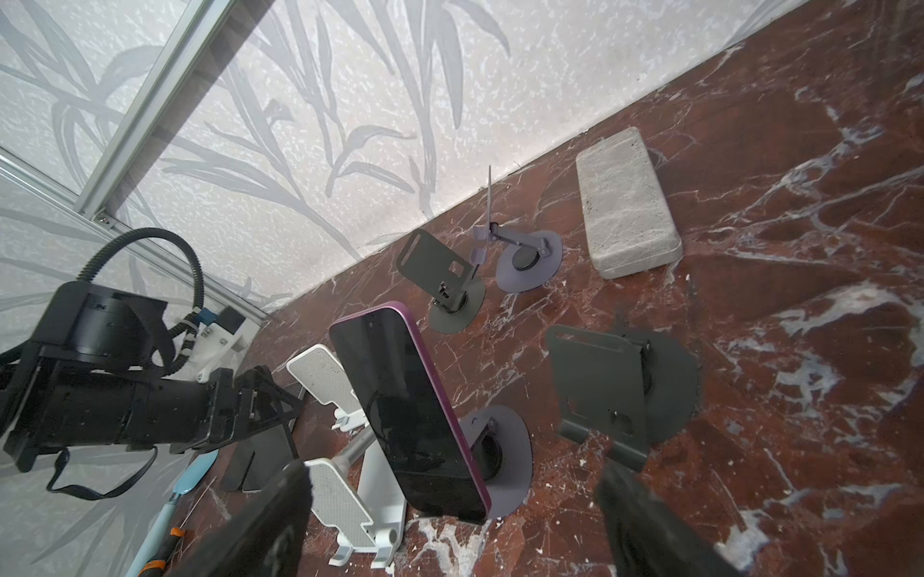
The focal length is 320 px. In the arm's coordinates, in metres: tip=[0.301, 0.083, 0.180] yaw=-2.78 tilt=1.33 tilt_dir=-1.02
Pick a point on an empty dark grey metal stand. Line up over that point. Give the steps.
Empty dark grey metal stand: pixel (599, 390)
Going straight down, the gripper lands at: (624, 566)
Offset right in the picture ≈ 0.026 m (measured in the arm's xy plane; from this camera angle, the point appears left of the landing spot)
Offset up in the picture ≈ 0.075 m
Picture right, in the arm's axes = (cos(yaw), sin(yaw)) = (cos(-2.78), sin(-2.78)) = (-0.935, -0.354)
Picture up, in the arm's axes = (-sin(yaw), cos(yaw)) = (0.354, -0.935)
Move = offset right · picture right + offset up · picture up = 0.026 · (-0.935, -0.354) + 0.075 · (0.354, -0.935) = (0.002, -0.079) m
Target = tip + move = (0.301, 0.083) + (0.002, -0.079) = (0.303, 0.004) m
Distance to move = √(0.002² + (-0.079)²) = 0.079 m
Lined up before moving (within 0.02 m)? 0.079 ≥ 0.02, so no
